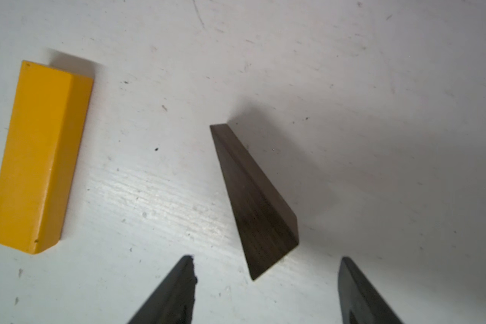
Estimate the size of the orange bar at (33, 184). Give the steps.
True size: about 8.9 cm
Opposite edges: (20, 249), (58, 69)
Size in pixels = sqrt((58 - 20)^2 + (249 - 69)^2) = 184 px
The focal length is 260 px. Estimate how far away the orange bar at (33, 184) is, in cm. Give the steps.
Depth = focal length * true size / size in pixels = 260 * 8.9 / 184 = 12.6 cm
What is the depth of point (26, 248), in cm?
13.1
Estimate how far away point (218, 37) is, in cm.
13.4
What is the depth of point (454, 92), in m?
0.127
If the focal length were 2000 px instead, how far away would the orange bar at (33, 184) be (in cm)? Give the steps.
Depth = focal length * true size / size in pixels = 2000 * 8.9 / 184 = 96.7 cm
